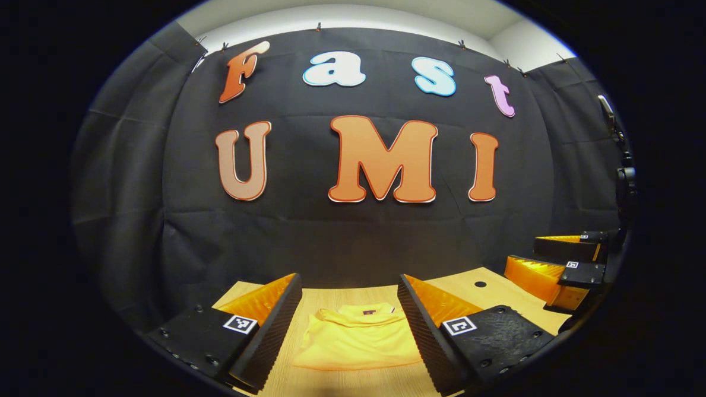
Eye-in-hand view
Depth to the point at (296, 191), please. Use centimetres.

60.5cm.

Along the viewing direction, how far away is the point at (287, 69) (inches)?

I'd estimate 21.9in.

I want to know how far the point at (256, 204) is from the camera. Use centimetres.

Maybe 60.0cm.

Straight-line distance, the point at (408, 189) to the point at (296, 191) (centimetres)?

Just about 37.2cm.

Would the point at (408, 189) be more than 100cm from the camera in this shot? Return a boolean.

False

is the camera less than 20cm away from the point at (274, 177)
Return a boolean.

False

